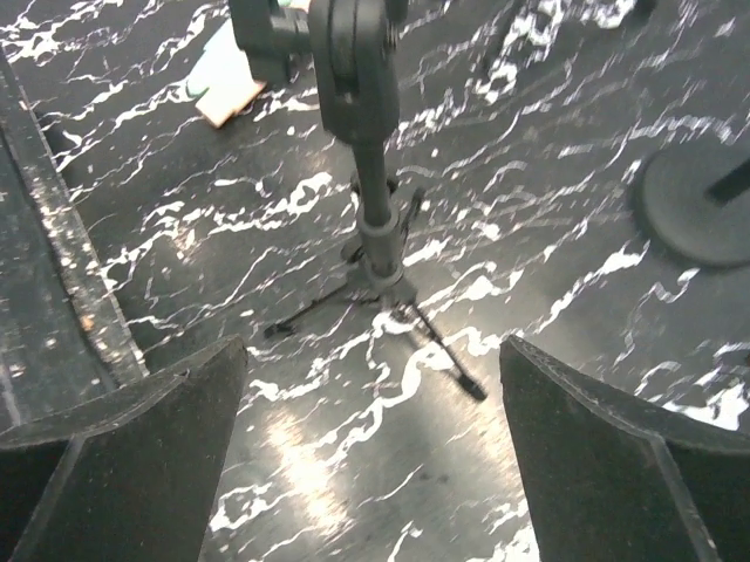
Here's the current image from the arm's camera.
* **required lateral move for the stand seen at 694,186:** Right.
* **depth reading for the stand seen at 694,186:** 35 centimetres.
